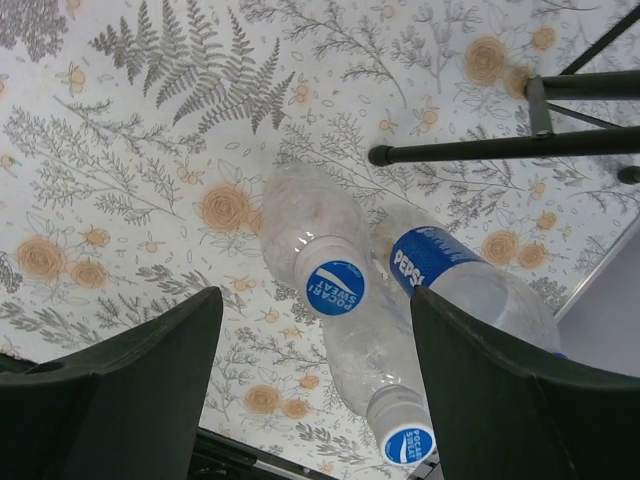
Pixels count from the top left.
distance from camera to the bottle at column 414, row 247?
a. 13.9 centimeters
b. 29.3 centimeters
b

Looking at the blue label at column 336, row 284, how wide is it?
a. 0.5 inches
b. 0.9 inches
b

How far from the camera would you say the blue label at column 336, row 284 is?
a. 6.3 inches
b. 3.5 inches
a

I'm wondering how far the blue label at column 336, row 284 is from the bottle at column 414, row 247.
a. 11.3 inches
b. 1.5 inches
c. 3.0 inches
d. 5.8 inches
d

